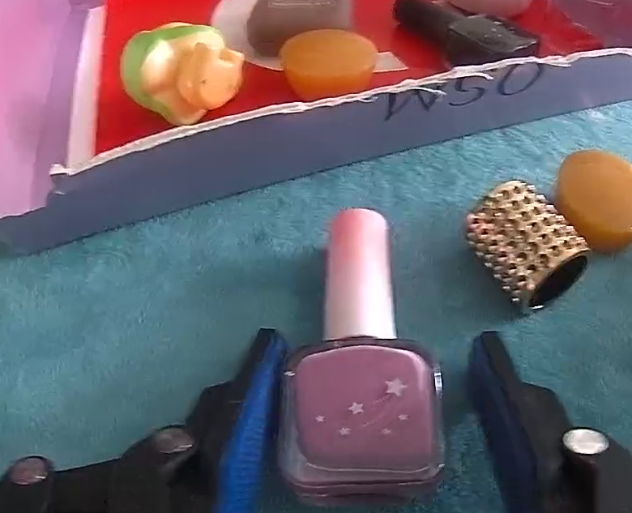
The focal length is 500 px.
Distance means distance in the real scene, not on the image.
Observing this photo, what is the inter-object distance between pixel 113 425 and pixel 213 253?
5.9 centimetres

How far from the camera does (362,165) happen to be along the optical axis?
16.7cm

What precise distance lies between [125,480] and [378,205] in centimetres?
11.3

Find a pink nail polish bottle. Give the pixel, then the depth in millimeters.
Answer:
[360,421], 95 millimeters

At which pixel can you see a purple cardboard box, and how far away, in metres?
[299,138], 0.139 metres

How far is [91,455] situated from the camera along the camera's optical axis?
0.361 ft

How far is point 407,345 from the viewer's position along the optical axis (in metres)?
0.103

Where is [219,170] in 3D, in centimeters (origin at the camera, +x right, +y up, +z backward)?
(-2.8, 2.5, -14.2)

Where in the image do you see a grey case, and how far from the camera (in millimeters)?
(299, 16), 201 millimeters

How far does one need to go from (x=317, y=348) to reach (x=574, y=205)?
0.287 feet

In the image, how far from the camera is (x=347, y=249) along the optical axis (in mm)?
127

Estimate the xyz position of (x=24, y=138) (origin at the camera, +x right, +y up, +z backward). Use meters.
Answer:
(-0.116, 0.043, -0.168)

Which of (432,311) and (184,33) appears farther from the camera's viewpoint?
(184,33)

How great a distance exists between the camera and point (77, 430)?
0.114m

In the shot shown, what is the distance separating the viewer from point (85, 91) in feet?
0.665

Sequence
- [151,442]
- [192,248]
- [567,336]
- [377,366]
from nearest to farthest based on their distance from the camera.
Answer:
[151,442]
[377,366]
[567,336]
[192,248]

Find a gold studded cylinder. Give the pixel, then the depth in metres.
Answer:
[526, 243], 0.120 metres

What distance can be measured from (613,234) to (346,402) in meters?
0.094

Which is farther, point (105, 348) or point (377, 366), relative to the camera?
point (105, 348)

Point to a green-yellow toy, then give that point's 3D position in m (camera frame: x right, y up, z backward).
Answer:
(181, 73), at (-0.047, 0.061, -0.157)

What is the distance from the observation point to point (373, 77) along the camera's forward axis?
197 mm

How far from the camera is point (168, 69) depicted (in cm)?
15.5

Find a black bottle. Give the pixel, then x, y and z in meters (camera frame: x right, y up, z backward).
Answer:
(465, 28), at (0.061, 0.096, -0.187)
